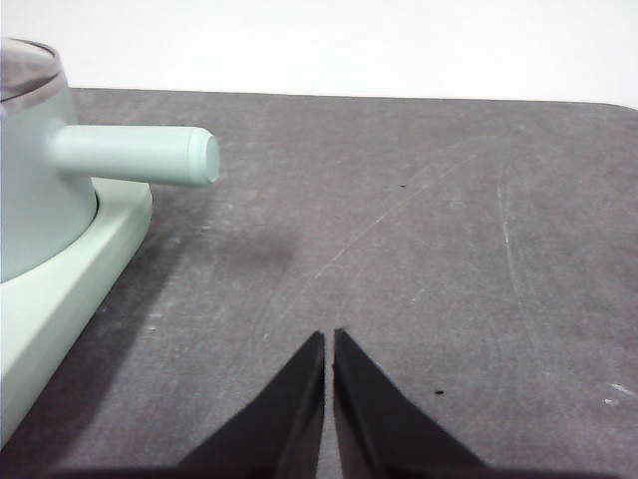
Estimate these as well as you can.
Q: Tell which is farther away: the spot at pixel [170, 81] or the spot at pixel [169, 136].
A: The spot at pixel [170, 81].
Q: Determine whether the spot at pixel [543, 290] is located at a distance greater than 0.15 m from the camera. Answer yes or no.
A: Yes.
Q: Please compute the straight-line distance between the spot at pixel [16, 199] and the spot at pixel [543, 290].
A: 0.327 m.
Q: Estimate the camera's range to the spot at pixel [557, 112].
A: 0.643 m.
Q: The spot at pixel [16, 199] is how far from the camera?
A: 0.222 m.
Q: Find the depth of the spot at pixel [188, 401].
A: 0.239 m.
